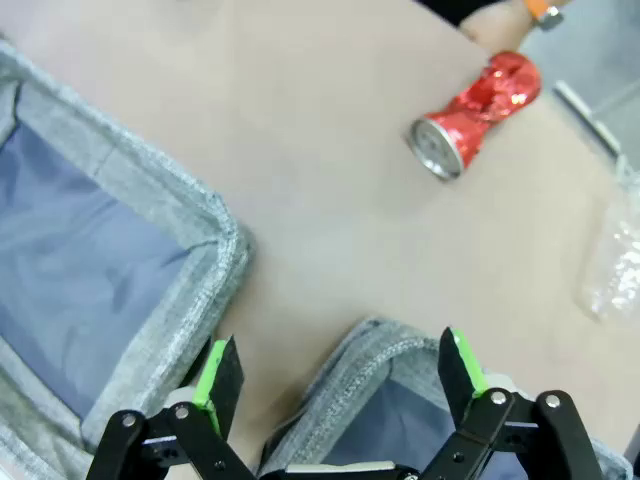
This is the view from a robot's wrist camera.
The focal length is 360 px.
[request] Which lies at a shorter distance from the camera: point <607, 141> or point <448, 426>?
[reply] point <448, 426>
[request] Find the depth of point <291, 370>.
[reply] about 24.3 cm
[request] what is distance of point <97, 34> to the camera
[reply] about 25.8 cm
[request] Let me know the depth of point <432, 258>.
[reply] about 26.4 cm
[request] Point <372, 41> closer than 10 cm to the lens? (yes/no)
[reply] no
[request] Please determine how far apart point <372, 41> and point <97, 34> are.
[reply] about 25.6 cm
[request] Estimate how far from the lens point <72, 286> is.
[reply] about 22.7 cm
